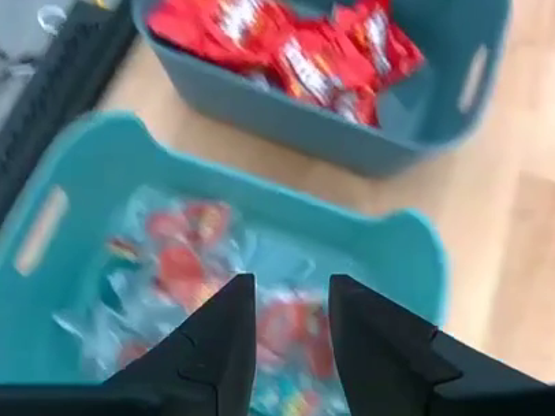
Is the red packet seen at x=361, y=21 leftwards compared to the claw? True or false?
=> False.
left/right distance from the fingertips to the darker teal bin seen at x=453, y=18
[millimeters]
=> 119 mm right.
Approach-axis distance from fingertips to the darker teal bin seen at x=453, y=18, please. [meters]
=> 0.227 m.
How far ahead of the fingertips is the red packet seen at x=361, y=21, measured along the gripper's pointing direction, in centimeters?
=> 23.4 cm.
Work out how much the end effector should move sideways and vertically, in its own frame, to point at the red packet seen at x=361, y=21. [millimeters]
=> 58 mm right / 77 mm up.
